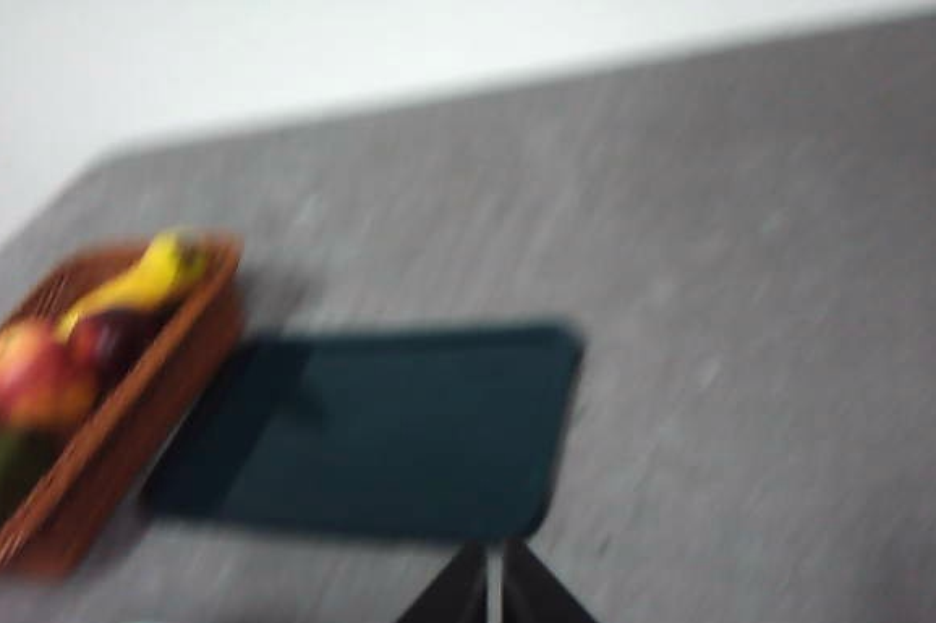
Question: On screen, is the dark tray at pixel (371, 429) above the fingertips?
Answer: yes

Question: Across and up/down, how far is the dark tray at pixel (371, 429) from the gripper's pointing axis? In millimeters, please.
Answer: left: 72 mm; down: 113 mm

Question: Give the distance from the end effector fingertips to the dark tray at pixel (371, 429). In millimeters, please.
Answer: 328 mm

